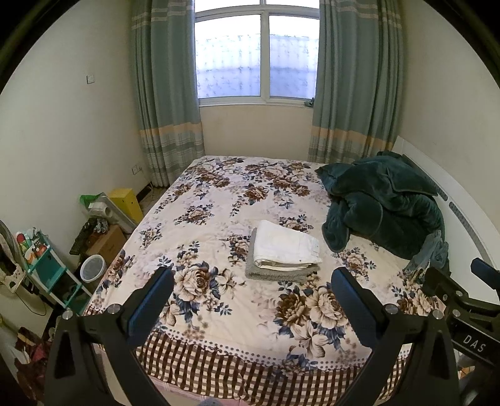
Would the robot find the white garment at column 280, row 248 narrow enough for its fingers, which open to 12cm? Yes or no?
No.
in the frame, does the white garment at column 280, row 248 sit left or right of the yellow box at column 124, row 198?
Right.
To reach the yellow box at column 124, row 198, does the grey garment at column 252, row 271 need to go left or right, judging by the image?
Left.
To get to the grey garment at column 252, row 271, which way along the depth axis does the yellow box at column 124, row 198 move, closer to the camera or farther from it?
Closer.
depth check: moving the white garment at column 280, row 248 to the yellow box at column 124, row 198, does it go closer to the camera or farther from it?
Farther.
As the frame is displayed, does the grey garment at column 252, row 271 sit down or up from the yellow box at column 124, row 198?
Down.
